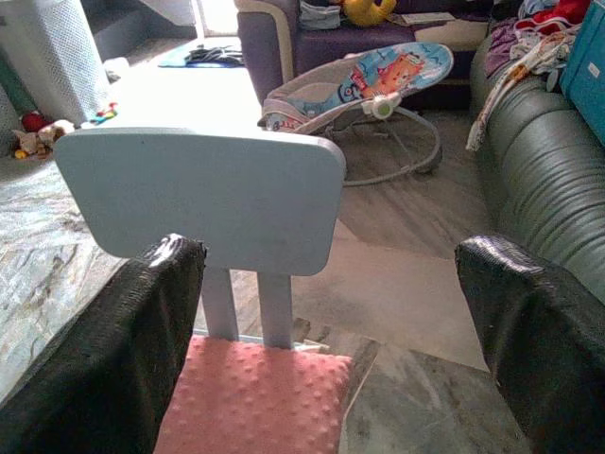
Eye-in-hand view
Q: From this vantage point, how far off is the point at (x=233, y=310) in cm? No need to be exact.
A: 58 cm.
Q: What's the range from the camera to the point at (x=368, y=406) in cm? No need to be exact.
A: 84 cm.
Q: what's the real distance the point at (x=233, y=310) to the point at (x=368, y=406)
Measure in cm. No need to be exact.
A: 44 cm.
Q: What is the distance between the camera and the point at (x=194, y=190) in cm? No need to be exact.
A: 45 cm.
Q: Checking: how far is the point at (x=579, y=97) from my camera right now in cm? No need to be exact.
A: 79 cm.
